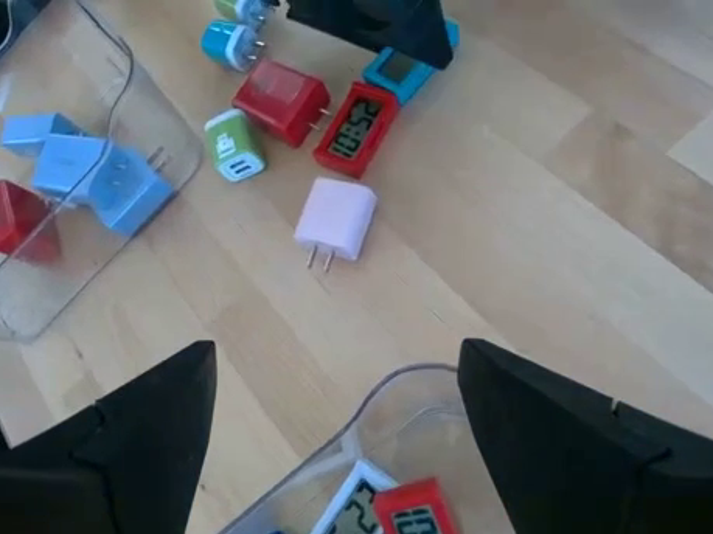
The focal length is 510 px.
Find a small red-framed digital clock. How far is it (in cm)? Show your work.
Location: (345, 152)
Opposite edges: (334, 170), (382, 88)
Apparent span = √((382 - 334)² + (170 - 88)²) = 95 px
Real span ≈ 6.5 cm
Depth = focal length × real span / apparent span = 510 × 6.5 / 95 = 34.9 cm
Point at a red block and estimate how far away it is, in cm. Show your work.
Location: (283, 98)
Opposite edges: (249, 76), (315, 120)
Apparent span = √((315 - 249)² + (120 - 76)²) = 79 px
Real span ≈ 6.1 cm
Depth = focal length × real span / apparent span = 510 × 6.1 / 79 = 39.4 cm
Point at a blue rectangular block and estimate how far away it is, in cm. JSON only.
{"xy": [27, 129], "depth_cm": 41.3}
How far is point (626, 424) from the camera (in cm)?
6.7
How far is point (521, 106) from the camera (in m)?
0.326
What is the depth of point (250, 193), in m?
0.380
